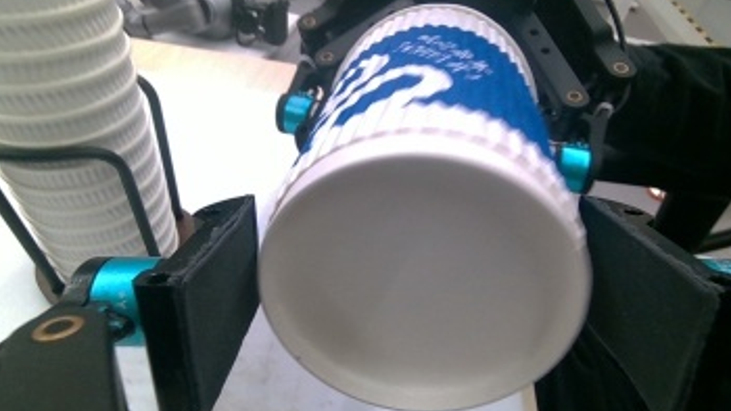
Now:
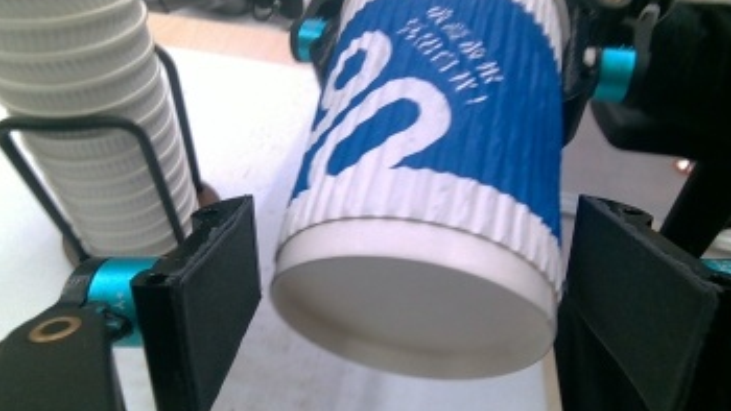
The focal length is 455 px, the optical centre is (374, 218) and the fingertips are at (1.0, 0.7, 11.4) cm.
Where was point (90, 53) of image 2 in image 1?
[72, 85]
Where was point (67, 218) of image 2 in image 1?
[42, 247]
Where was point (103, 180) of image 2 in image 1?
[79, 210]
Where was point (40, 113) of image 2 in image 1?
[18, 144]
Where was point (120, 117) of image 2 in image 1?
[100, 148]
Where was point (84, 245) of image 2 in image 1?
[58, 274]
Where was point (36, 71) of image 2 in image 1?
[16, 103]
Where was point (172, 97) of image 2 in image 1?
[153, 126]
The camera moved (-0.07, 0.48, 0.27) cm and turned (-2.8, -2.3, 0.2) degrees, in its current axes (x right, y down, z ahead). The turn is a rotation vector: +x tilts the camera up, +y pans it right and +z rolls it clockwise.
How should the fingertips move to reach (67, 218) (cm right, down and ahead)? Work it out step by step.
Match in image 1: (42, 247)
Lens distortion: small
Without the rotation = (42, 247) rotated by (2.8, 2.3, -0.2) degrees = (70, 225)
Disparity in y = 225 - 218 = 7 px, too small to triangulate
Estimated depth ~ 27.5 cm
Right of the camera = (x - centre x) * depth / focal length = (67 - 374) * 27.5 / 455 = -18.6 cm
Down from the camera = (y - centre y) * depth / focal length = (218 - 218) * 27.5 / 455 = 0.0 cm
From the fingertips = (right, down, depth) - fingertips = (-18.6, 0.0, 27.5) - (1.0, 0.7, 11.4) = (-19.6, -0.7, 16.1) cm
Between the fingers? no
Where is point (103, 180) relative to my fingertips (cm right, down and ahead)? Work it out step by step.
Match in image 1: (79, 210)
Lens distortion: small
Without the rotation = (79, 210) rotated by (2.8, 2.3, -0.2) degrees = (104, 189)
Disparity in y = 189 - 180 = 9 px, too small to triangulate
Estimated depth ~ 24.7 cm
Right of the camera = (x - centre x) * depth / focal length = (103 - 374) * 24.7 / 455 = -14.7 cm
Down from the camera = (y - centre y) * depth / focal length = (180 - 218) * 24.7 / 455 = -2.1 cm
From the fingertips = (right, down, depth) - fingertips = (-14.7, -2.1, 24.7) - (1.0, 0.7, 11.4) = (-15.7, -2.8, 13.3) cm
Between the fingers? no
